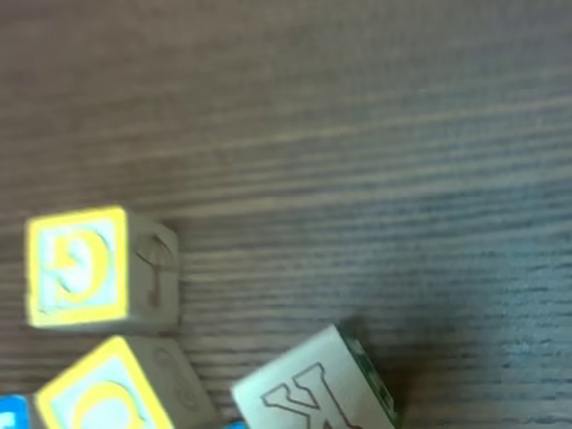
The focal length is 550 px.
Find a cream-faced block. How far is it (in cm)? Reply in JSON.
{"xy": [101, 270], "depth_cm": 14.0}
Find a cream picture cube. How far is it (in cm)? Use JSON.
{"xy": [125, 404], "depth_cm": 13.4}
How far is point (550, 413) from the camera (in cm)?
14.4
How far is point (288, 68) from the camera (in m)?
0.171
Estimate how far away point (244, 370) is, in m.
0.161
